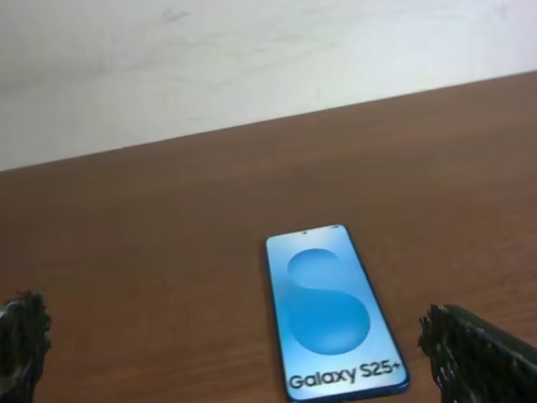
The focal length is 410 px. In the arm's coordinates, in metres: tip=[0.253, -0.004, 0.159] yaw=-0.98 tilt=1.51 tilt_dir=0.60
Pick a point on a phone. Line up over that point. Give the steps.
Phone: at (343, 362)
Going straight down, the gripper lands: below the picture
Error right in the picture ≈ 0.036 m
Error up in the picture ≈ 0.101 m
Picture right, in the arm's axes = (cos(yaw), sin(yaw)) = (cos(-0.98), sin(-0.98)) = (0.557, -0.830)
Picture up, in the arm's axes = (-sin(yaw), cos(yaw)) = (0.830, 0.557)
Move = error right × picture right + error up × picture up = 0.036 × (0.557, -0.830) + 0.101 × (0.830, 0.557) = (0.104, 0.026) m
Goal = tip + move = (0.253, -0.004) + (0.104, 0.026) = (0.357, 0.022) m
Length of the move = √(0.104² + 0.026²) = 0.107 m
Lined up before moving (within 0.02 m)? 0.107 ≥ 0.02, so no
